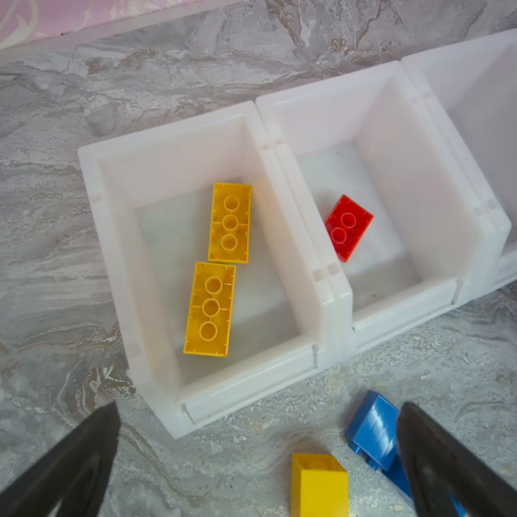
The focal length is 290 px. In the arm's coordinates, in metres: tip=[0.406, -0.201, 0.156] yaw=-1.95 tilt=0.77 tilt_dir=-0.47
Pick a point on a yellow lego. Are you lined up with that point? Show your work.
Yellow lego: at (213, 281)
Going straight down, the gripper lands at: (241, 385)
Error right in the image: about -0.021 m
Error up in the image: about 0.069 m
Image right, in the arm's axes = (cos(yaw), sin(yaw)) = (cos(-1.95), sin(-1.95)) = (-0.370, -0.929)
Image up, in the arm's axes = (-sin(yaw), cos(yaw)) = (0.929, -0.370)
Move = error right * image right + error up * image up = -0.021 * (-0.370, -0.929) + 0.069 * (0.929, -0.370) = (0.072, -0.006) m
Goal = tip + move = (0.406, -0.201) + (0.072, -0.006) = (0.478, -0.207) m
Distance to move = sqrt(0.072^2 + (-0.006)^2) = 0.072 m
Lined up (within 0.02 m)? 0.072 >= 0.02, so no
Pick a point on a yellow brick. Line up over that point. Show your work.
Yellow brick: at (231, 196)
Going straight down, the gripper lands at: (241, 385)
Error right in the image: about -0.010 m
Error up in the image: about 0.135 m
Image right, in the arm's axes = (cos(yaw), sin(yaw)) = (cos(-1.95), sin(-1.95)) = (-0.370, -0.929)
Image up, in the arm's axes = (-sin(yaw), cos(yaw)) = (0.929, -0.370)
Move = error right * image right + error up * image up = -0.010 * (-0.370, -0.929) + 0.135 * (0.929, -0.370) = (0.129, -0.041) m
Goal = tip + move = (0.406, -0.201) + (0.129, -0.041) = (0.535, -0.242) m
Distance to move = sqrt(0.129^2 + (-0.041)^2) = 0.135 m
Already lined up (within 0.02 m)? 0.135 >= 0.02, so no
